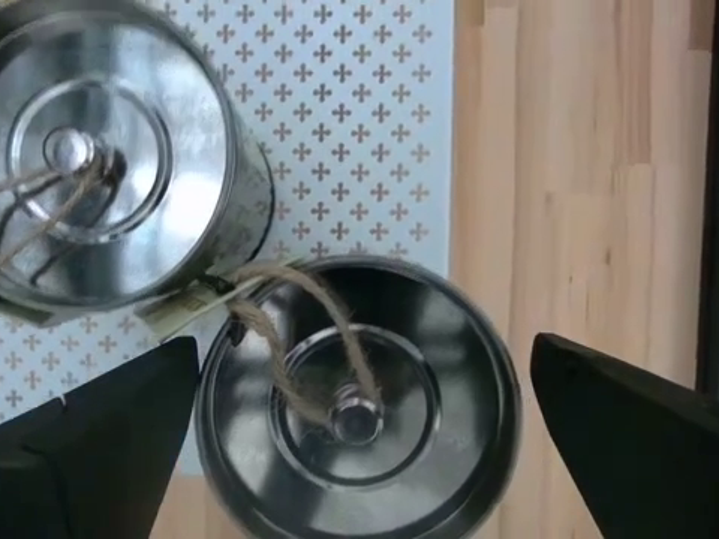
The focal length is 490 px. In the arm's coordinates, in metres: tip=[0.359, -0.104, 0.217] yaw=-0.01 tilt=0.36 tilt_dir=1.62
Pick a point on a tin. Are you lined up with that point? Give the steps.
Tin: at (351, 396)
Spot straight below the gripper: (369, 355)
Offset right in the image ≈ -0.005 m
Offset up in the image ≈ -0.008 m
Image right, in the arm's axes = (cos(yaw), sin(yaw)) = (cos(-0.01), sin(-0.01)) = (1.000, -0.010)
Image up, in the arm's axes = (-sin(yaw), cos(yaw)) = (0.010, 1.000)
Move = offset right × image right + offset up × image up = -0.005 × (1.000, -0.010) + (-0.008) × (0.010, 1.000) = (-0.005, -0.008) m
Target = tip + move = (0.359, -0.104) + (-0.005, -0.008) = (0.354, -0.112) m
Length of the move = √((-0.005)² + (-0.008)²) = 0.009 m
Lined up (within 0.02 m)? 0.009 < 0.02, so yes
